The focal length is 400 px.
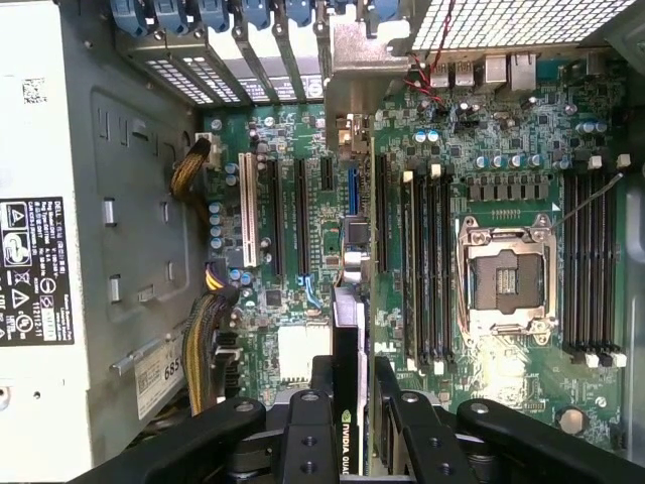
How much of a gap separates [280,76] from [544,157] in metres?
0.205

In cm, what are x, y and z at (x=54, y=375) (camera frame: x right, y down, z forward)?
(-12.0, 5.8, 17.6)

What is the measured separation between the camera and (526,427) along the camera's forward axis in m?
0.097

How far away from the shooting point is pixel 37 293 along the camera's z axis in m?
0.172

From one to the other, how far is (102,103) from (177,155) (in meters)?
0.087

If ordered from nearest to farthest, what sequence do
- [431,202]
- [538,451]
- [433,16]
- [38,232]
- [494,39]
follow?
1. [538,451]
2. [38,232]
3. [433,16]
4. [494,39]
5. [431,202]

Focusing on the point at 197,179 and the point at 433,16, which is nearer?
the point at 433,16

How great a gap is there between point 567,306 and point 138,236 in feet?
1.007

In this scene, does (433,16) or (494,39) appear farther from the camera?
(494,39)

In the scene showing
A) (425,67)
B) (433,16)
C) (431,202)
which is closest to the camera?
(433,16)

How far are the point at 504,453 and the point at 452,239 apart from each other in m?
0.223

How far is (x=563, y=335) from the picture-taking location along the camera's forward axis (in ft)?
1.013

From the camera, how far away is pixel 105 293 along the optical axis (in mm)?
190

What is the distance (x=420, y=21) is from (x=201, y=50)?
0.387 feet

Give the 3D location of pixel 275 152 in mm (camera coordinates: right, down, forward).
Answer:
(-36, -72, 306)

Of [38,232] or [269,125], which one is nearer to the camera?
[38,232]

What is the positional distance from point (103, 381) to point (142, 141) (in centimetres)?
13.1

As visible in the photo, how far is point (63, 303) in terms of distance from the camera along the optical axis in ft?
0.566

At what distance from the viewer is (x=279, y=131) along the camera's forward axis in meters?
0.305

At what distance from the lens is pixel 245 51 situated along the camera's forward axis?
0.211 m

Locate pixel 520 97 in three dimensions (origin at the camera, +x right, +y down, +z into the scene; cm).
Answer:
(14.3, -10.8, 28.6)

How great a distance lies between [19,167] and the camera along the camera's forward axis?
0.551 ft

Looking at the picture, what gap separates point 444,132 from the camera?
11.82 inches
